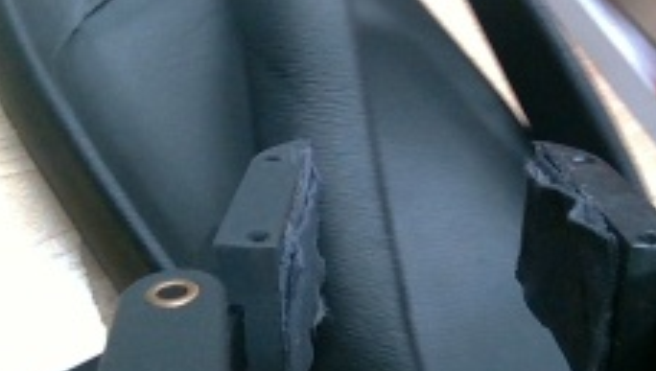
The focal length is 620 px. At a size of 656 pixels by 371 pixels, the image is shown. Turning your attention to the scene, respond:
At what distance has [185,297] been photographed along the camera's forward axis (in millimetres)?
73

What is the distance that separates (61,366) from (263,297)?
0.075 metres

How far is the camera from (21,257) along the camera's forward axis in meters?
0.138

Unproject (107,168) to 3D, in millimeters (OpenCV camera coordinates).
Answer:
(-43, -3, 124)

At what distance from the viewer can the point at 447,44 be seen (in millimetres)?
205

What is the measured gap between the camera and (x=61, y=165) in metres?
0.125

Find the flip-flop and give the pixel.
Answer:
(182, 56)

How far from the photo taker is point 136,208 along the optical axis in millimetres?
120

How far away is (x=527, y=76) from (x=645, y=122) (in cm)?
5.3

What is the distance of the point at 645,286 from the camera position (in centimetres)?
7.5

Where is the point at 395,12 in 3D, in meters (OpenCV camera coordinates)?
(0.022, -0.057, 0.203)

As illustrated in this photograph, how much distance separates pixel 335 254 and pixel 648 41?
18.3cm

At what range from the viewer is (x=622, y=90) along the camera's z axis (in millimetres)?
218

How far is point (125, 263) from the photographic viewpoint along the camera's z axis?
11.8cm
